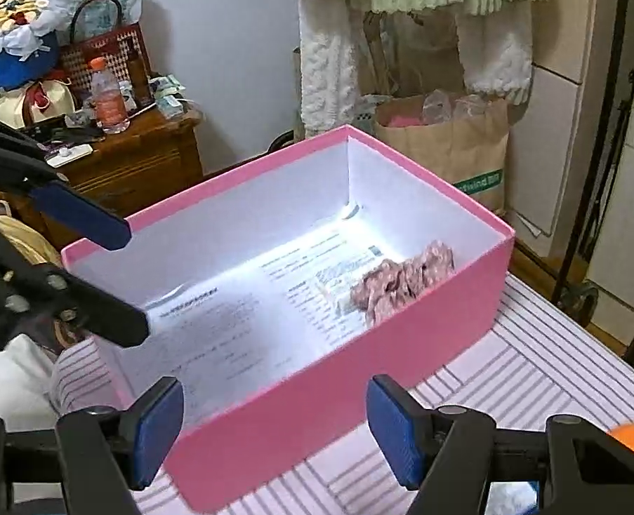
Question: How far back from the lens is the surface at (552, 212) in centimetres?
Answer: 125.7

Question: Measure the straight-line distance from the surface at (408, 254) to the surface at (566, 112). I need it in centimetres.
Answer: 87.0

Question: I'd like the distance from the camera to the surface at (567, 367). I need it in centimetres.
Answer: 38.6

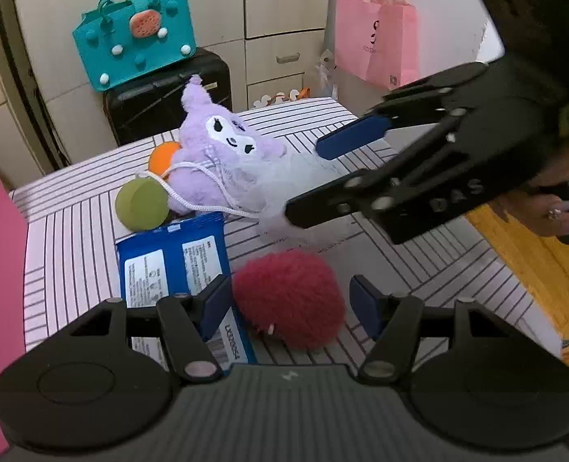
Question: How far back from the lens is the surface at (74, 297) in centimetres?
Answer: 17.7

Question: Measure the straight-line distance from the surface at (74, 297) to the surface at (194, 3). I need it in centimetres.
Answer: 87.9

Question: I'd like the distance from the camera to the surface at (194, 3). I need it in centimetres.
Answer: 68.2

